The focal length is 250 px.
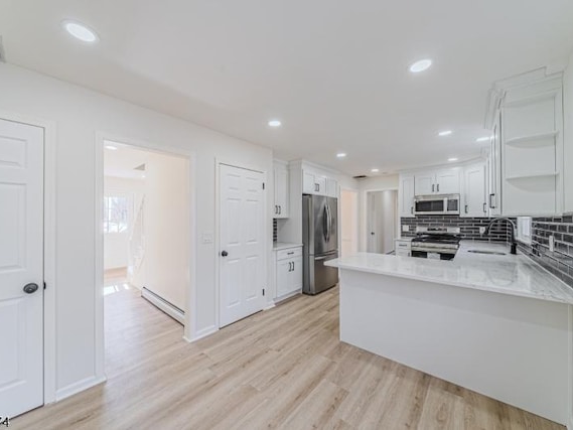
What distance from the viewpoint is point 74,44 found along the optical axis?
148cm

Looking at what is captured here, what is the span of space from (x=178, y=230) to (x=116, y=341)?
1.45 meters

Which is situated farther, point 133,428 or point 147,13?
point 133,428

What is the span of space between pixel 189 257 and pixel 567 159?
323 centimetres

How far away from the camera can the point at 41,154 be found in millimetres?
1768

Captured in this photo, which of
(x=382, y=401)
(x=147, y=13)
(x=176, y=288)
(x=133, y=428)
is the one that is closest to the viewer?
(x=147, y=13)

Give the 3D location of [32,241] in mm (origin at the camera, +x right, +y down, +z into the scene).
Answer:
(-1848, 190, 1736)

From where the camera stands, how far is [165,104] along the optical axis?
2.28 meters

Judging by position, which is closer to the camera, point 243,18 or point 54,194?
point 243,18

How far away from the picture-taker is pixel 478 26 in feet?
4.58

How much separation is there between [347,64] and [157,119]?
1.86 meters

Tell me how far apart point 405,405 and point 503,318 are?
1.00 m

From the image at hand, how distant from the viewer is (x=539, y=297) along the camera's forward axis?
5.36 feet

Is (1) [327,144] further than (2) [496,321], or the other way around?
(1) [327,144]

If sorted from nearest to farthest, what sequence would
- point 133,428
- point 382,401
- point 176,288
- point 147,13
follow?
1. point 147,13
2. point 133,428
3. point 382,401
4. point 176,288

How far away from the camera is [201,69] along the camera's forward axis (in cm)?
175

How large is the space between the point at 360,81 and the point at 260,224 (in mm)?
2271

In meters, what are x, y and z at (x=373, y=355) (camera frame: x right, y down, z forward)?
(0.87, 1.43, 2.56)

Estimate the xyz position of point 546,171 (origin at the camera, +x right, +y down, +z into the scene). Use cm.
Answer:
(185, -31, 185)

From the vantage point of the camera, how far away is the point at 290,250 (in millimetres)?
4326

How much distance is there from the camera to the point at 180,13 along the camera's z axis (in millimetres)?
1265

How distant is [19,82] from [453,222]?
657 cm

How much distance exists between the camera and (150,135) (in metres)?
2.39
